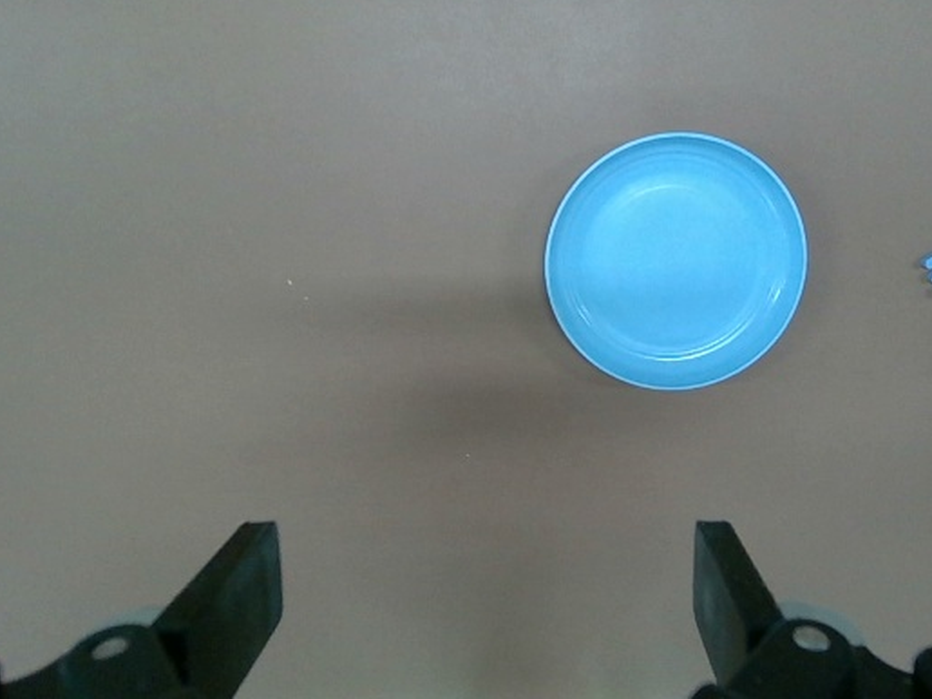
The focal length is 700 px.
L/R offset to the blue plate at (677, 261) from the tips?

12.1 cm right

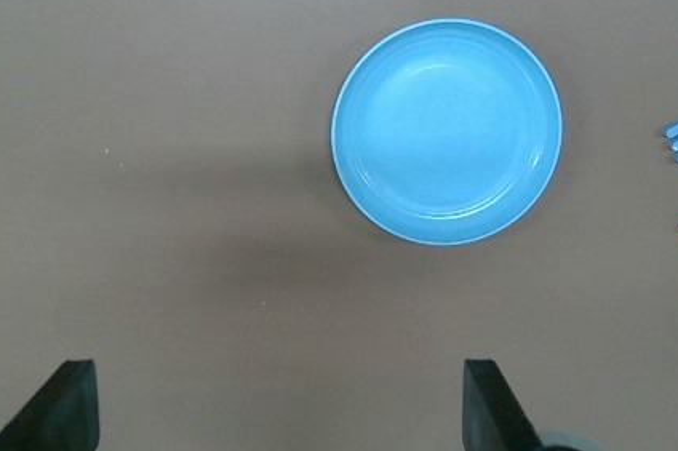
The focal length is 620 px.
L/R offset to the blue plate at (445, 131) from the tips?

11.8 cm right

